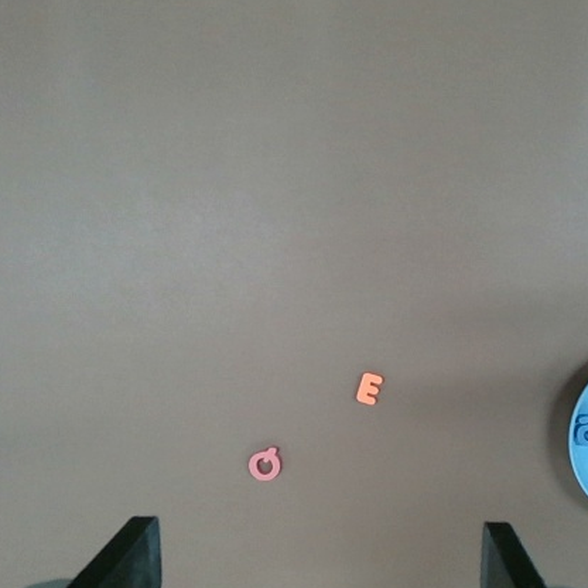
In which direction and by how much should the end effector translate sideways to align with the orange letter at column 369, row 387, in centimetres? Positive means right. +2.3
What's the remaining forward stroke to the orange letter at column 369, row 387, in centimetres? 41.2
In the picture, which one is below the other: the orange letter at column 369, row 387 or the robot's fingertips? the robot's fingertips
